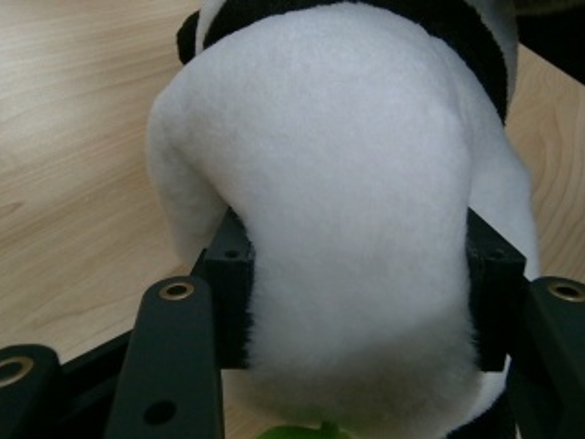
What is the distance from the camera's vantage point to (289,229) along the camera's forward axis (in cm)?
8.2

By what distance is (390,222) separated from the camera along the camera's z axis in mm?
78

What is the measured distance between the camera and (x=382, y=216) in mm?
78

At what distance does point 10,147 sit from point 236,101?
178mm

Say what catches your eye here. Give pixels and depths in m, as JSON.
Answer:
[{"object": "plush", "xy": [348, 227], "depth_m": 0.079}]

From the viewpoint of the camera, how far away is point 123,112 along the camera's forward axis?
0.24 m

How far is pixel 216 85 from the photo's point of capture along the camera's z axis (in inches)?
3.46

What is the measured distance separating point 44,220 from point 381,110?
0.17 metres

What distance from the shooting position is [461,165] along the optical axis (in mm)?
84

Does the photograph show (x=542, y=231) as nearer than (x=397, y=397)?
No

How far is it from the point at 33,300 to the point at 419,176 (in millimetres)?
164

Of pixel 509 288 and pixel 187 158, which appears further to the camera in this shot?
pixel 187 158

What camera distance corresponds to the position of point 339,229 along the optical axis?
0.260 feet

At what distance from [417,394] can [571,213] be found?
276 mm

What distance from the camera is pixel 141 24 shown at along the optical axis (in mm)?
291

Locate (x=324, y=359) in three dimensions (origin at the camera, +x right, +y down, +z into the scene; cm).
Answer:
(0.7, 2.9, 8.3)

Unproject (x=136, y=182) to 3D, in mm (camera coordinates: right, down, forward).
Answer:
(-82, -20, 212)
